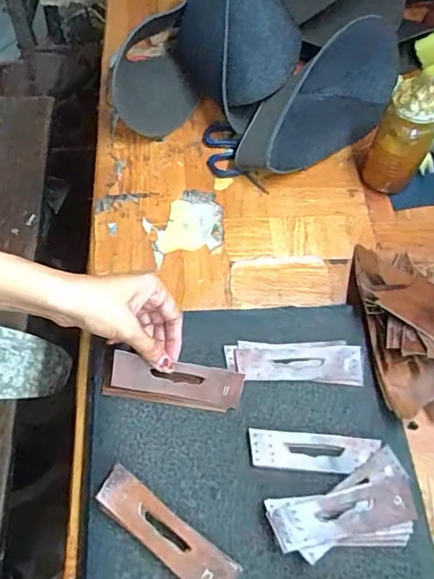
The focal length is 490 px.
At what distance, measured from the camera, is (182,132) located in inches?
25.95

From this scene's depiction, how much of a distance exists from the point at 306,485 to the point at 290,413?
6.2 cm

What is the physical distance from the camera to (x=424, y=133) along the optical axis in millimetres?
541

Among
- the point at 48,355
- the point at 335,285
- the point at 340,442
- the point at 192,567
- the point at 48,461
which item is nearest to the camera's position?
the point at 192,567

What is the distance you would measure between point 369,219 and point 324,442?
0.284 m

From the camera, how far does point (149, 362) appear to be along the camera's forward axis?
0.458m

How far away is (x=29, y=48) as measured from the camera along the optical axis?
1.305 metres

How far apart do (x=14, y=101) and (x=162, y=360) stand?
89.2 centimetres

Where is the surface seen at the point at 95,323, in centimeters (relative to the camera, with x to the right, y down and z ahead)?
(-10.4, 2.8, 41.4)

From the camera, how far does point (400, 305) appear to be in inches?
19.21

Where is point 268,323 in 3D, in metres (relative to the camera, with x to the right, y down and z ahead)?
(0.052, 0.033, 0.520)

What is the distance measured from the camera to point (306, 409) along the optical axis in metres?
0.489

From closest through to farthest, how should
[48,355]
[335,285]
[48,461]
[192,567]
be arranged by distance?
[192,567], [335,285], [48,355], [48,461]

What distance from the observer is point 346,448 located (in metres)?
0.472

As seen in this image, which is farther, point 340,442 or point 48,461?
point 48,461

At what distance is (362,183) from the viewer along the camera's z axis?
638 millimetres

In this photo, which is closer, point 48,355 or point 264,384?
point 264,384

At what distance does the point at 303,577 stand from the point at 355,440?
0.391ft

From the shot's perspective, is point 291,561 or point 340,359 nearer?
point 291,561

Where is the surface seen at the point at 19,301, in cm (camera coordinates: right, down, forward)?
(-16.5, 0.9, 40.1)

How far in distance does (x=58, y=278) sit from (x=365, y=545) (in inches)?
13.37

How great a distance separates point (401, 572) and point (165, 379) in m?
0.250

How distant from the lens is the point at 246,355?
19.82 inches
